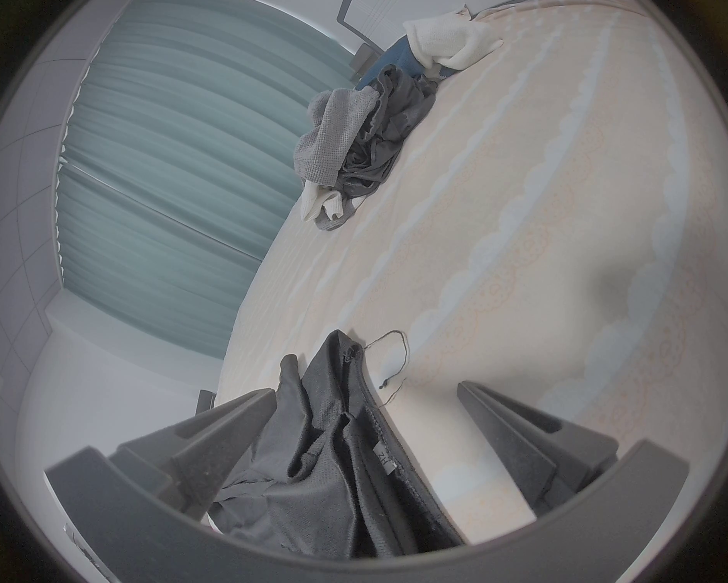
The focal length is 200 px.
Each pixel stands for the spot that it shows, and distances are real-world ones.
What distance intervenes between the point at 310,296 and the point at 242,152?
57.59 inches

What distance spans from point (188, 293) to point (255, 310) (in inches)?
62.91

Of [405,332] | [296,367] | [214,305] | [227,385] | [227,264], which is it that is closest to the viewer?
[405,332]

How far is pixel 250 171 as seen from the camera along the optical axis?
116.5 centimetres

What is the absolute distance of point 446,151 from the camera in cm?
15.9

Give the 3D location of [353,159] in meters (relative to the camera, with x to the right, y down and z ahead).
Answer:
(-0.013, -0.164, 0.222)

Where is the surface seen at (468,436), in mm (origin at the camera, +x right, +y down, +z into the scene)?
(47, 64, 72)

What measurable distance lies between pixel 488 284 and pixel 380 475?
11.7 centimetres

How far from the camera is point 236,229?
1380mm

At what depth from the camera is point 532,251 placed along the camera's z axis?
0.260 ft

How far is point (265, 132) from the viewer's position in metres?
1.038

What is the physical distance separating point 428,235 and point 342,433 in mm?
147

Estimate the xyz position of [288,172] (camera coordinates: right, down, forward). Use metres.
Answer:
(-0.539, -0.844, 1.249)

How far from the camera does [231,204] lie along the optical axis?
1257 mm

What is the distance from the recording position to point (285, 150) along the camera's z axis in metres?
1.151

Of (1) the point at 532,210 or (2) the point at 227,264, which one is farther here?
(2) the point at 227,264

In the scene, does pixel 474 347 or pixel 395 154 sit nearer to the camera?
pixel 474 347

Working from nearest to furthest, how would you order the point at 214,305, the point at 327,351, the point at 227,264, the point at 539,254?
1. the point at 539,254
2. the point at 327,351
3. the point at 227,264
4. the point at 214,305

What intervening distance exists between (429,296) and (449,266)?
23 millimetres

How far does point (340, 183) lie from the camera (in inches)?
9.37

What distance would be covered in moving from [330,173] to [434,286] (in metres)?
0.189

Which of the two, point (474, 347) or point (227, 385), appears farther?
point (227, 385)

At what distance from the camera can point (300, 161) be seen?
22.0cm
